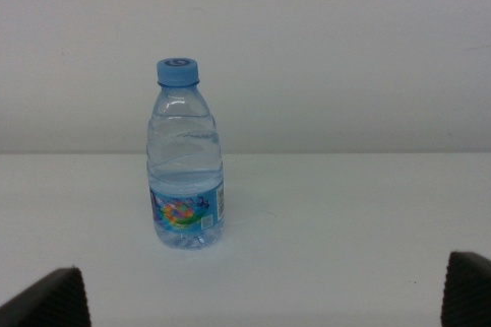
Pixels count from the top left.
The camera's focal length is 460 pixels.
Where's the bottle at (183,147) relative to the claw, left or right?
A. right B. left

B

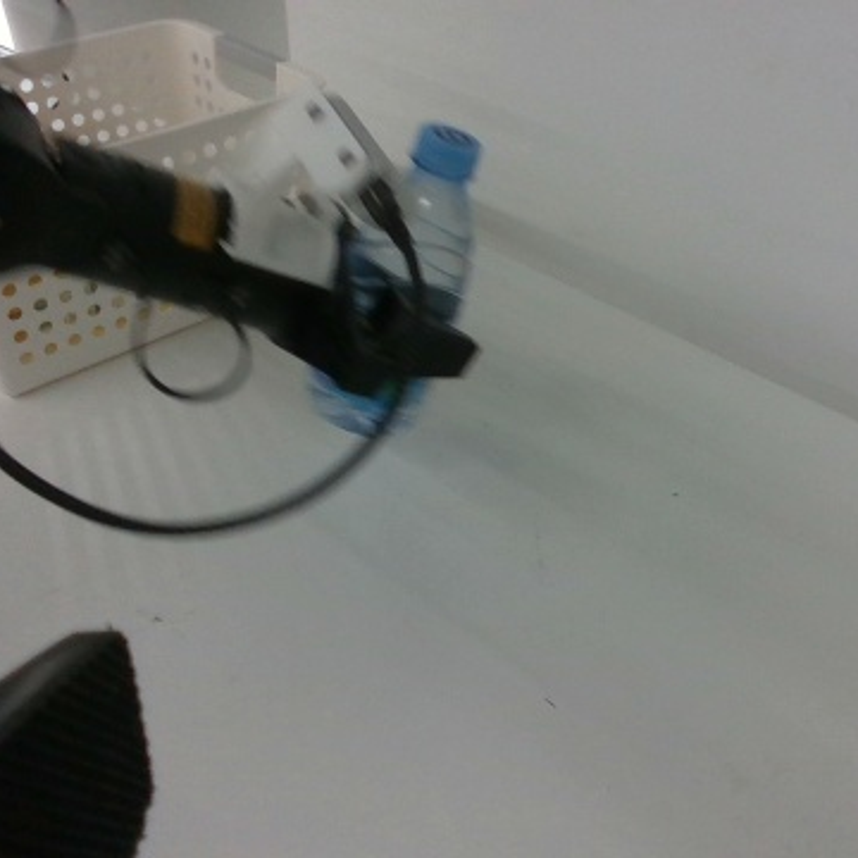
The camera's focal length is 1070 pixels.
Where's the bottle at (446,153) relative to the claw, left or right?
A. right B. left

B

